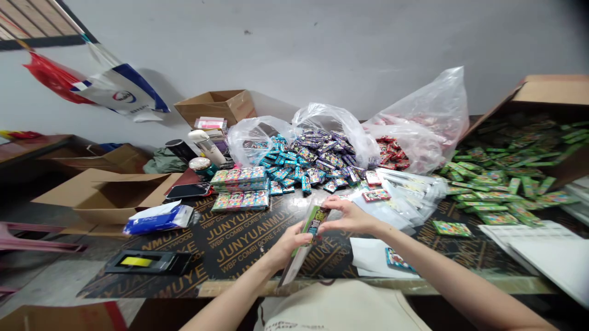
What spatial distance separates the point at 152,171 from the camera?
1270mm

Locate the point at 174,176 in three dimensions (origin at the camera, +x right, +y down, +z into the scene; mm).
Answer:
(-813, 108, 951)

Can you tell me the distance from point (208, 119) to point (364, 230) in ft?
2.934

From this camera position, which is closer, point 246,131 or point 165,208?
point 165,208

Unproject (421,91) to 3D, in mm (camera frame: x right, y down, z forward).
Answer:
(556, -435, 651)

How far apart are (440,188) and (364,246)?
1.339ft

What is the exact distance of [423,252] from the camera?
235 millimetres

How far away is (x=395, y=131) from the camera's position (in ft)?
1.835

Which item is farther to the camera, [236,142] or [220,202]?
[236,142]

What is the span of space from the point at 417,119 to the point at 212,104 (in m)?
1.012

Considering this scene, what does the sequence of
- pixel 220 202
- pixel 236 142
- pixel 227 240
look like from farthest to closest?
pixel 236 142
pixel 220 202
pixel 227 240

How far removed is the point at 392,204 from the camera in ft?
1.655

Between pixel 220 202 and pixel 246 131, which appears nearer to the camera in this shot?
pixel 220 202

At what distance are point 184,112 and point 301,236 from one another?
906 mm

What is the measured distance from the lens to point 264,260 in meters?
0.261

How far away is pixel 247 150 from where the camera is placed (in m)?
0.595

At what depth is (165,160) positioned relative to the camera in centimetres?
126.5

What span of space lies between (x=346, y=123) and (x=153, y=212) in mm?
822

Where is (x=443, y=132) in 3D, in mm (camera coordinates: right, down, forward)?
(643, -190, 638)

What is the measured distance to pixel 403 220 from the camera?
0.459 metres

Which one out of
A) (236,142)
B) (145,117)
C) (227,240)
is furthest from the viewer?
(145,117)

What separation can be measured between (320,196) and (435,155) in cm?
48.4

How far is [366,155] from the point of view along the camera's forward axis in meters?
0.592
